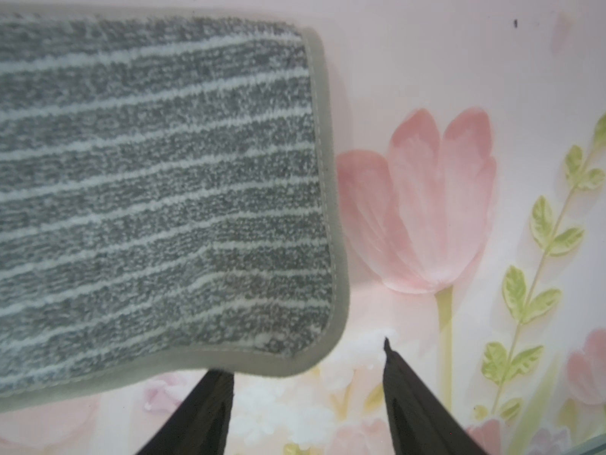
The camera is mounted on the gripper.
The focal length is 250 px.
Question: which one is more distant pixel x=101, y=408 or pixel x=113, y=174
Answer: pixel x=101, y=408

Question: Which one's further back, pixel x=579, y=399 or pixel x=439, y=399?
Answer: pixel x=579, y=399

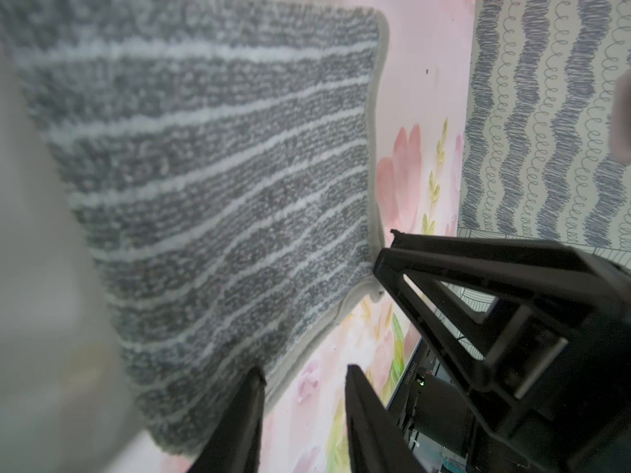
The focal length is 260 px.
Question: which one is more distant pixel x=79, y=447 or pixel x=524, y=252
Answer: pixel x=524, y=252

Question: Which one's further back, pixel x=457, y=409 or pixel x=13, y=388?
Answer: pixel x=457, y=409

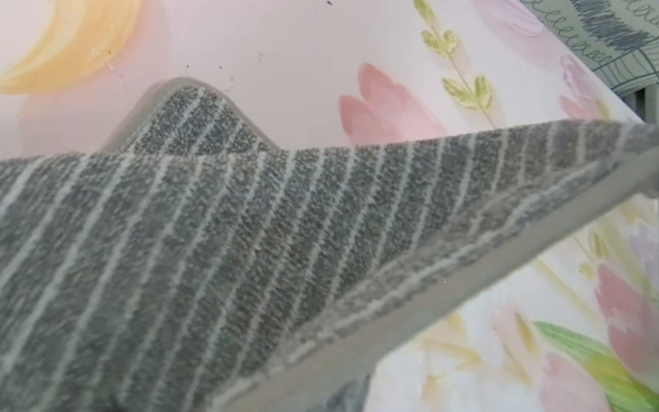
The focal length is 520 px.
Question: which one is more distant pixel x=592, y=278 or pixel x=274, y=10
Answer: pixel x=592, y=278

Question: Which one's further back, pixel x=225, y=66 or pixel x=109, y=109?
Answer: pixel x=225, y=66

